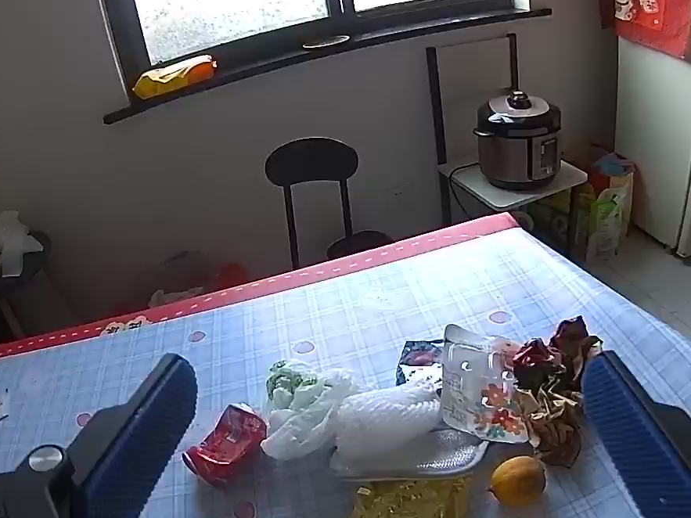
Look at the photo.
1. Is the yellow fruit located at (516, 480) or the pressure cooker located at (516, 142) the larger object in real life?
the pressure cooker
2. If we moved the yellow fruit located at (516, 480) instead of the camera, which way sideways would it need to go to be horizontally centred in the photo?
left
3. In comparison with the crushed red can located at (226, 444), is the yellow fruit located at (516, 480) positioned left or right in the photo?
right
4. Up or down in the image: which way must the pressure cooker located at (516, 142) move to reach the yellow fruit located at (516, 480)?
down
